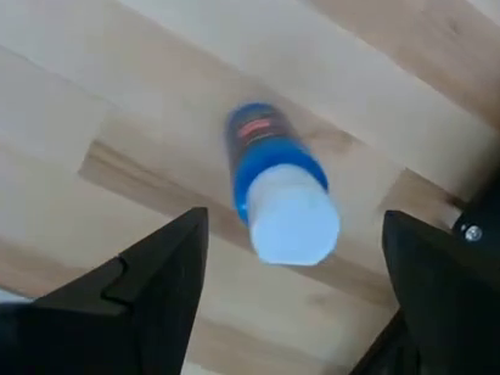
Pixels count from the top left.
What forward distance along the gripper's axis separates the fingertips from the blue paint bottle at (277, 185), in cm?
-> 1.4 cm.
